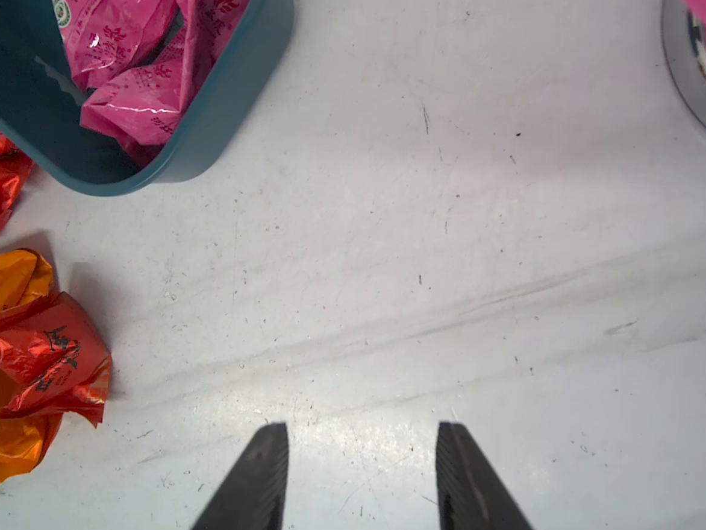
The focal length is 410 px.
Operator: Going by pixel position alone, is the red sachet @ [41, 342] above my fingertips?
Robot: Yes.
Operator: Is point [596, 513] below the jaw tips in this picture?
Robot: Yes.
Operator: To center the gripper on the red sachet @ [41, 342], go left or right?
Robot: left
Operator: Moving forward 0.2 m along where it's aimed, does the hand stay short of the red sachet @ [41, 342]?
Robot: No.
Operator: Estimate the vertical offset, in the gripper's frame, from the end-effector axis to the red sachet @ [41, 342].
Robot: 0.073 m down.
